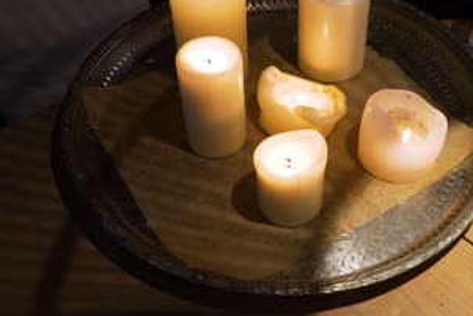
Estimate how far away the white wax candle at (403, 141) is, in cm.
62.7
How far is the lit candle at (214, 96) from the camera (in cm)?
63.1
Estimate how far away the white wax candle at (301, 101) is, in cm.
66.3
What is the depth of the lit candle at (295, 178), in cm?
58.8
